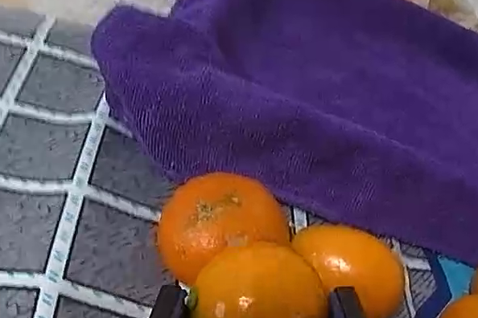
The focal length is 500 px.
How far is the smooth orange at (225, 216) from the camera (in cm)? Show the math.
Real size ≈ 3.9 cm
Opposite edges: (157, 245), (273, 197)
Size in the image = √((273 - 157)² + (245 - 197)²) = 126 px
Depth = focal length · real size / size in the image = 500 · 3.9 / 126 = 15.5 cm
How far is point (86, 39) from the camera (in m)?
0.22
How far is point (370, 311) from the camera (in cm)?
15.1
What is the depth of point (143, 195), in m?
0.18
